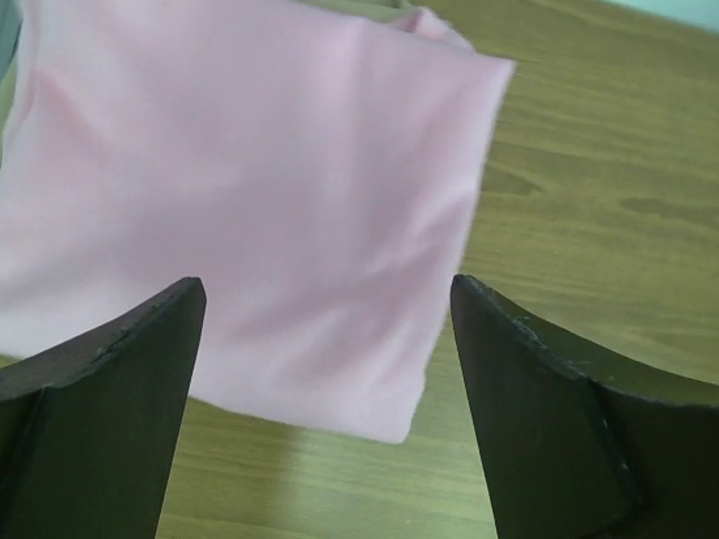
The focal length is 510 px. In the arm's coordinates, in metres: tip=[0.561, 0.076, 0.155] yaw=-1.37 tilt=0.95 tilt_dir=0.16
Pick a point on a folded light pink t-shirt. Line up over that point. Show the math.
Folded light pink t-shirt: pixel (236, 172)
Spot straight below the gripper: (319, 279)
Error right in the picture ≈ -0.038 m
Error up in the picture ≈ 0.052 m
Picture right, in the arm's axes = (cos(yaw), sin(yaw)) = (cos(-1.37), sin(-1.37)) = (0.199, -0.980)
Picture up, in the arm's axes = (-sin(yaw), cos(yaw)) = (0.980, 0.199)
Move = error right × picture right + error up × picture up = -0.038 × (0.199, -0.980) + 0.052 × (0.980, 0.199) = (0.043, 0.048) m
Goal = tip + move = (0.561, 0.076) + (0.043, 0.048) = (0.604, 0.124) m
Length of the move = √(0.043² + 0.048²) = 0.064 m
Lined up already (within 0.02 m)? 0.064 ≥ 0.02, so no
